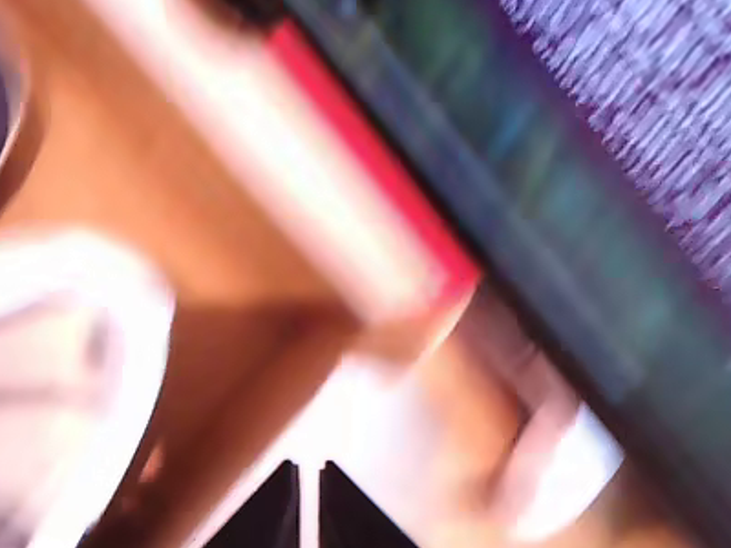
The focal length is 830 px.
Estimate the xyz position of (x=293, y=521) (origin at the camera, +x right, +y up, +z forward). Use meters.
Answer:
(-0.009, -0.033, 0.108)

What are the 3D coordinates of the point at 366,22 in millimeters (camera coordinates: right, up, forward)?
(0, 59, 200)

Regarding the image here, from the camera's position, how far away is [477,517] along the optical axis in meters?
0.36

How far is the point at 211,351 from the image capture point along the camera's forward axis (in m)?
0.31

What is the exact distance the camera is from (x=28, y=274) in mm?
181

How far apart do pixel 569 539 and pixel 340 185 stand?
247mm

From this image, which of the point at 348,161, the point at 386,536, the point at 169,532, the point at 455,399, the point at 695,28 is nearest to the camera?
the point at 386,536

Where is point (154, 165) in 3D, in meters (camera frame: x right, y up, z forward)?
(-0.073, 0.038, 0.286)

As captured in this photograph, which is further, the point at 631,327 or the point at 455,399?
the point at 455,399

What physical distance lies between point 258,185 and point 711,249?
11.7cm

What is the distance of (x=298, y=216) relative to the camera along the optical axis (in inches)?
9.19

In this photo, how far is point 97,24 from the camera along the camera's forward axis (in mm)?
231

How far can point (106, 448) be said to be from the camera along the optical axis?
7.77 inches

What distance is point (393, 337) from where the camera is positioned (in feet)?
0.74

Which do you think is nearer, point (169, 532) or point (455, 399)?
point (169, 532)

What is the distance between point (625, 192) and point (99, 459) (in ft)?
0.45

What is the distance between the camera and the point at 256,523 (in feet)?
0.34

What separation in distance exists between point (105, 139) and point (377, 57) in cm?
13.3

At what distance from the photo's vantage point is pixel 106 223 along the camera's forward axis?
0.30m

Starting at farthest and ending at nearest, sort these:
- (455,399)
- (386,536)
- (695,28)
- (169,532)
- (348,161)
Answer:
1. (455,399)
2. (169,532)
3. (348,161)
4. (695,28)
5. (386,536)

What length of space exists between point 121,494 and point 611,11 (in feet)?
0.70

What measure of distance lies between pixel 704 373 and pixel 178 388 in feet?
0.57

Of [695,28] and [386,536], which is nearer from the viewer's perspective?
[386,536]
